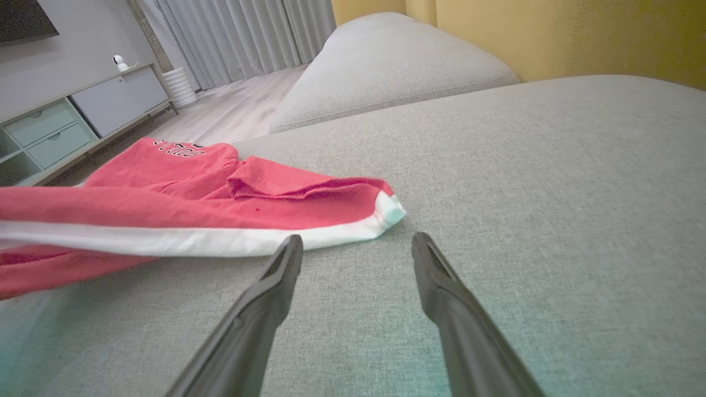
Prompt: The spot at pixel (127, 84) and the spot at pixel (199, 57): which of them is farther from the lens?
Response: the spot at pixel (199, 57)

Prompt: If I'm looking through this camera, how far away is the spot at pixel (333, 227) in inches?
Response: 7.3in

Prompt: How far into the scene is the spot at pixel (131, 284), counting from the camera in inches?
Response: 8.1in

